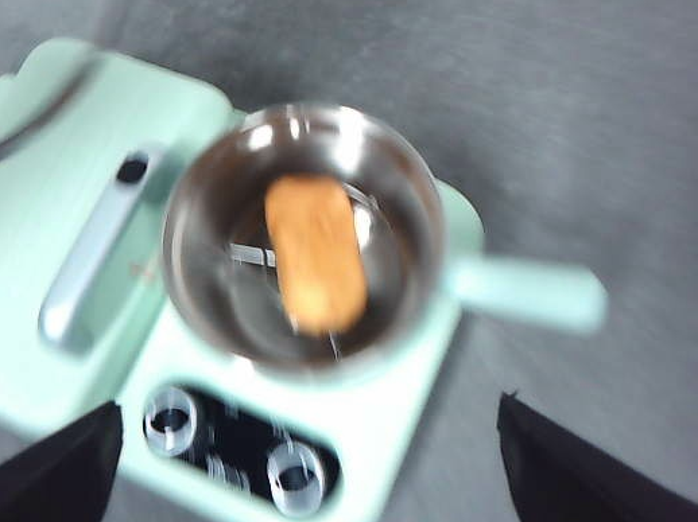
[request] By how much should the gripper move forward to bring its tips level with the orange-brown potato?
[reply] 21.0 centimetres
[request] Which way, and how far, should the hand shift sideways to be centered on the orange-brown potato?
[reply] left 0.1 centimetres
